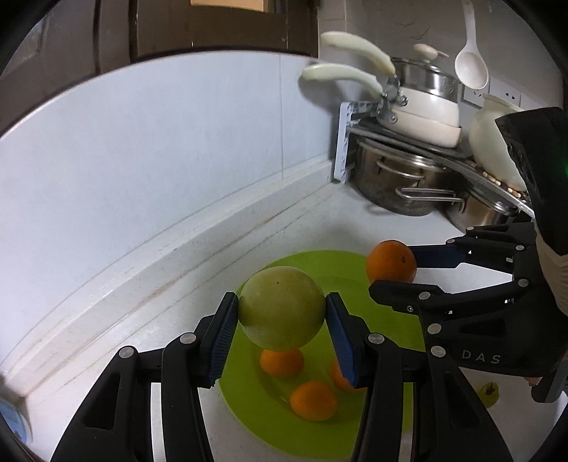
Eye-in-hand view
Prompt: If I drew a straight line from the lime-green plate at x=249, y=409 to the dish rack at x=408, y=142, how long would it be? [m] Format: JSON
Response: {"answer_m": 0.390}

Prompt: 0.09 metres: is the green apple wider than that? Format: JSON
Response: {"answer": false}

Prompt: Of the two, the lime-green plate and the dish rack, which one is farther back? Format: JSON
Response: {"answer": "dish rack"}

